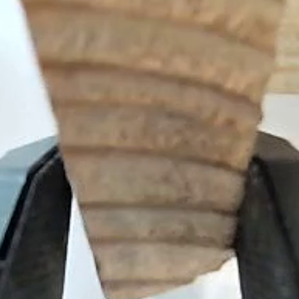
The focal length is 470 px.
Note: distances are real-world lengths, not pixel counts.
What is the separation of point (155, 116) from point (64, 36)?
1.8 cm

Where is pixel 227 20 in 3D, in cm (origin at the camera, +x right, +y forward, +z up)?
(1.1, 6.5, 1.8)

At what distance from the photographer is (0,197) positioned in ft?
0.237

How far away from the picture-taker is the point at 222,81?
70 millimetres

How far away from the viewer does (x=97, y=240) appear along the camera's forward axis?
0.088 m

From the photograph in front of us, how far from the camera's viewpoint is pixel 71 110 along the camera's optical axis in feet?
0.232

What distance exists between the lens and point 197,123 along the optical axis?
73 millimetres

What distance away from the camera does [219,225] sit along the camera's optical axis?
0.087m

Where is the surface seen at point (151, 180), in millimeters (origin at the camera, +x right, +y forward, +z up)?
(0, 79, -5)

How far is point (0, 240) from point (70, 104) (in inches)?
0.84

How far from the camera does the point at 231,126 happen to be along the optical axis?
0.240 feet

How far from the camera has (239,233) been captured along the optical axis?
3.41 inches

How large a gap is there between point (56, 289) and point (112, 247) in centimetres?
1.2

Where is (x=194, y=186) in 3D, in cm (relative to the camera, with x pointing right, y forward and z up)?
(0.8, 8.0, -0.6)

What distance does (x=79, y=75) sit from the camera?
0.068m

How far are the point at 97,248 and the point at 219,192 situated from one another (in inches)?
1.01
